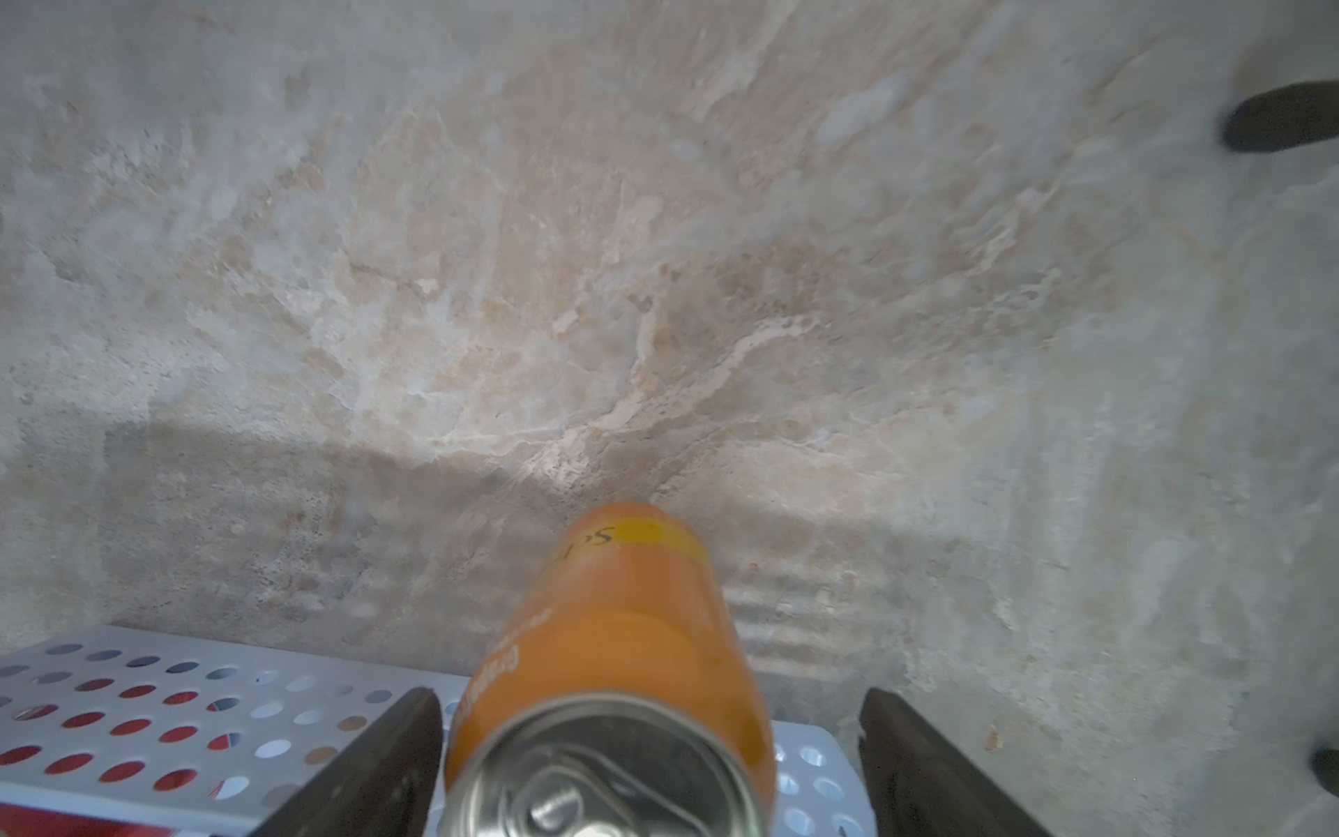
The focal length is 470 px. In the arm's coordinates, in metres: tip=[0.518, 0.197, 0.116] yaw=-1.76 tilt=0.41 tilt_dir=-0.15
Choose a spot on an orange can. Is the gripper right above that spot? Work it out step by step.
Orange can: at (609, 653)
Spot straight below the gripper: (651, 712)
Gap right in the picture ≈ -0.007 m
Gap up in the picture ≈ 0.016 m
Picture right, in the arm's axes = (cos(yaw), sin(yaw)) = (cos(-1.76), sin(-1.76)) = (-0.188, -0.982)
Picture up, in the arm's axes = (-sin(yaw), cos(yaw)) = (0.982, -0.188)
Move = gap right · picture right + gap up · picture up = -0.007 · (-0.188, -0.982) + 0.016 · (0.982, -0.188) = (0.017, 0.004) m
Goal = tip + move = (0.518, 0.197) + (0.017, 0.004) = (0.535, 0.201) m
Length of the move = √(0.017² + 0.004²) = 0.017 m
Lined up (within 0.02 m)? 0.017 < 0.02, so yes
